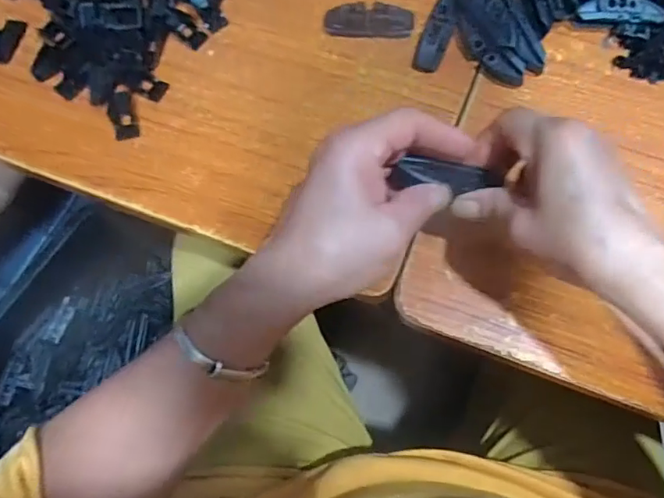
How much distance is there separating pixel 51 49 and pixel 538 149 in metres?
0.40

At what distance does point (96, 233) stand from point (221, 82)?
0.42 metres

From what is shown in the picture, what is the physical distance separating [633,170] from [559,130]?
158 millimetres

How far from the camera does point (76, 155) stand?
43.8 centimetres

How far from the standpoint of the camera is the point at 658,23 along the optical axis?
1.258 ft

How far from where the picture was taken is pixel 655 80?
1.274ft

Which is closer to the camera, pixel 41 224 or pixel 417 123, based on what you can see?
pixel 417 123

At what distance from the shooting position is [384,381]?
924 millimetres

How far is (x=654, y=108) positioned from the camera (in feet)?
1.26

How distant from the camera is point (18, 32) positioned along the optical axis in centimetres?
48.9

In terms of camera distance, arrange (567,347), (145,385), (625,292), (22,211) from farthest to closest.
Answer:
(22,211) > (567,347) > (145,385) > (625,292)

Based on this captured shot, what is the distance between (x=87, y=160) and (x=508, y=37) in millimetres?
338

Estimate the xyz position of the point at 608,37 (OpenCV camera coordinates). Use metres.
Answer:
(0.225, -0.173, 0.404)

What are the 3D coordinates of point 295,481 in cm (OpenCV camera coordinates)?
(-2.6, 17.7, 40.8)

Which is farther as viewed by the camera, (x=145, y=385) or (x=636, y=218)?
(x=145, y=385)

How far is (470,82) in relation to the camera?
409 millimetres

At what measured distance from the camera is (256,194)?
1.344ft

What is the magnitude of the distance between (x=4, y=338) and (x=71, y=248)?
0.462ft

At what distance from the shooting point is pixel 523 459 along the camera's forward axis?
447 millimetres

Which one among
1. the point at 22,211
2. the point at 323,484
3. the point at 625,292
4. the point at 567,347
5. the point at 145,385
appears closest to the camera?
the point at 625,292

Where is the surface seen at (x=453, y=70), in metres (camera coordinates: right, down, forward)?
(0.099, -0.144, 0.415)

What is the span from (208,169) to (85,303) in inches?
17.92

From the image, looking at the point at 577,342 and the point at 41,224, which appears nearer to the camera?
the point at 577,342
